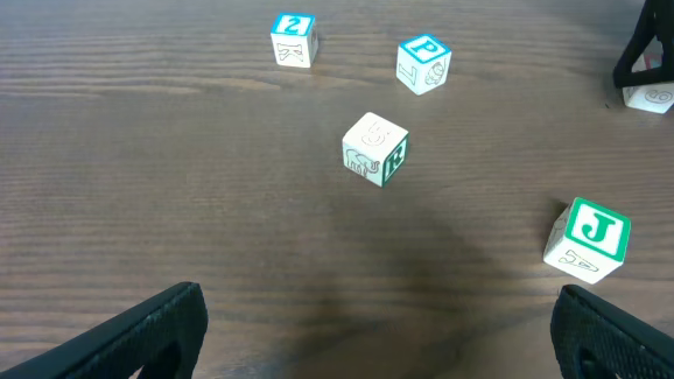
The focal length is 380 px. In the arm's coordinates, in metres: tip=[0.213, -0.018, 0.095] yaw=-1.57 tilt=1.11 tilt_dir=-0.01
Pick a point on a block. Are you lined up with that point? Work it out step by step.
Block: pixel (589, 237)
Going straight down, the gripper lands at: (367, 376)
Offset right in the image ≈ 0.112 m
Offset up in the image ≈ 0.060 m
Image right, in the arm's axes = (cos(yaw), sin(yaw)) = (cos(-1.57), sin(-1.57)) = (0.001, -1.000)
Image up, in the arm's axes = (-sin(yaw), cos(yaw)) = (1.000, 0.001)
Move = offset right × image right + offset up × image up = 0.112 × (0.001, -1.000) + 0.060 × (1.000, 0.001) = (0.060, -0.112) m
Goal = tip + move = (0.213, -0.018) + (0.060, -0.112) = (0.273, -0.130) m
Length of the move = √(0.060² + (-0.112)²) = 0.127 m
Lined up (within 0.02 m)? 0.127 ≥ 0.02, so no
